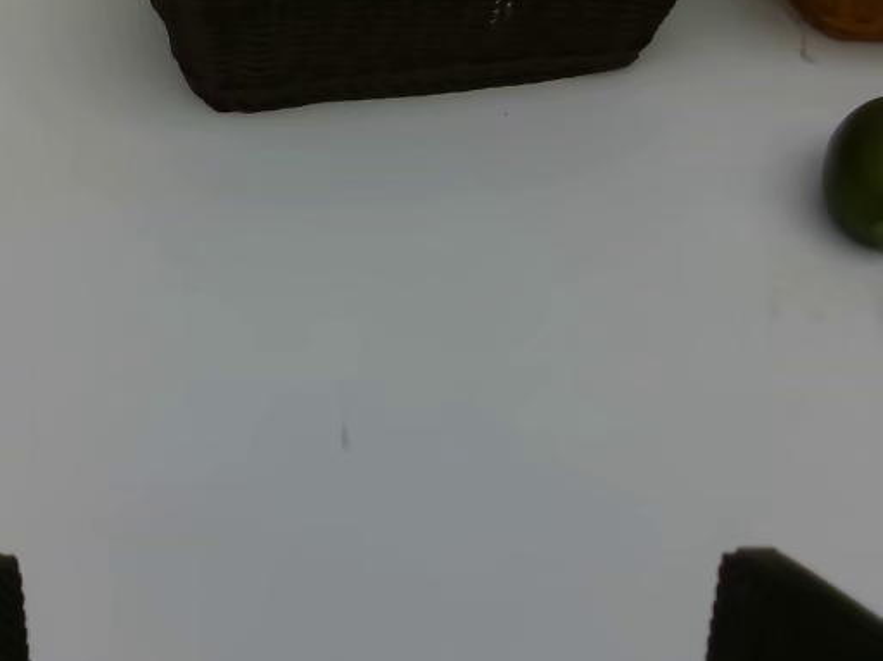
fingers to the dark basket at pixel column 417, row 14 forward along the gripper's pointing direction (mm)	406
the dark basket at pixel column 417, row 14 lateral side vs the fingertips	right
